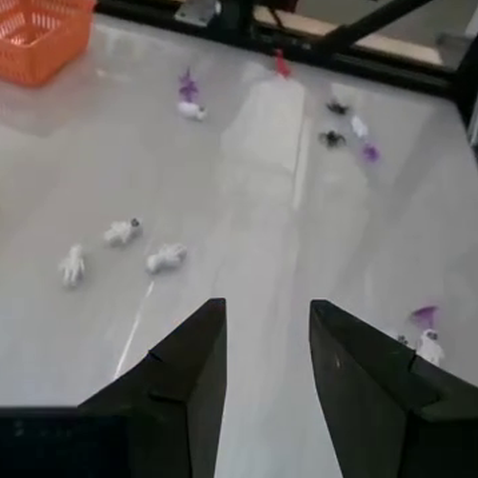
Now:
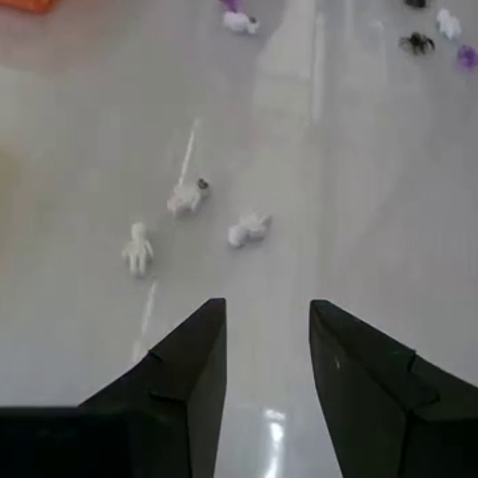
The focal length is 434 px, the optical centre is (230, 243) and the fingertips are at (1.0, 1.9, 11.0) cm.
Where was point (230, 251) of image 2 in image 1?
[148, 275]
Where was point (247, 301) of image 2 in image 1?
[161, 316]
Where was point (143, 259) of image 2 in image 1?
[75, 273]
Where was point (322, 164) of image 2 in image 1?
[235, 219]
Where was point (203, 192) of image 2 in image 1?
[134, 229]
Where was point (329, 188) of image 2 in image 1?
[237, 237]
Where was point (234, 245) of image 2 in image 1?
[152, 270]
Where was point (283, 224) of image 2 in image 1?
[195, 259]
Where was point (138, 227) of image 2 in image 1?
[76, 248]
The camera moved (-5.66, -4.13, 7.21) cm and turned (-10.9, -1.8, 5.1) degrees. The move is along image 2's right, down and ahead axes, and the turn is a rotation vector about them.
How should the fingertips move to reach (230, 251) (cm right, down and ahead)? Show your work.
Same point in image 1: (148, 275)
Lens distortion: small
With the camera's turn undone = (148, 275) rotated by (10.9, 1.8, -5.1) degrees = (161, 199)
Disparity in x = 161 − 230 = -69 px
Pixels from centre = 161 − 230 = -69 px
Depth = (focal length × move right − pixels from centre × move ahead) / disparity = (434 × (-5.66) − (-69) × 7.21) / (-69) = (-2456.44 − (-497.49)) / (-69) = -1958.95 / (-69) = 28.4 cm
Right of the camera = (x − centre x) × depth / focal length = (230 − 230) × 28.4 / 434 = 0.0 cm
Down from the camera = (y − centre y) × depth / focal length = (251 − 243) × 28.4 / 434 = 0.5 cm
Offset = (right, down, depth) − fingertips = (0.0, 0.5, 28.4) − (1.0, 1.9, 11.0) = (-1.0, -1.4, 17.4) cm
Is that point where the fingertips would close? no
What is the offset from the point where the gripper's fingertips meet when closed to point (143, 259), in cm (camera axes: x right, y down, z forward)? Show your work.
Same point in image 1: (75, 273)
Lens distortion: small
With the camera's turn undone = (75, 273) rotated by (10.9, 1.8, -5.1) degrees = (90, 203)
Disparity in y = 203 − 259 = -56 px
Pixels from centre = 203 − 243 = -40 px
Depth = (focal length × move down − pixels from centre × move ahead) / disparity = (434 × (-4.13) − (-40) × 7.21) / (-56) = (-1792.42 − (-288.4)) / (-56) = -1504.02 / (-56) = 26.9 cm
Right of the camera = (x − centre x) × depth / focal length = (143 − 230) × 26.9 / 434 = -5.4 cm
Down from the camera = (y − centre y) × depth / focal length = (259 − 243) × 26.9 / 434 = 1.0 cm
Offset = (right, down, depth) − fingertips = (-5.4, 1.0, 26.9) − (1.0, 1.9, 11.0) = (-6.4, -0.9, 15.9) cm
Is that point where the fingertips would close? no
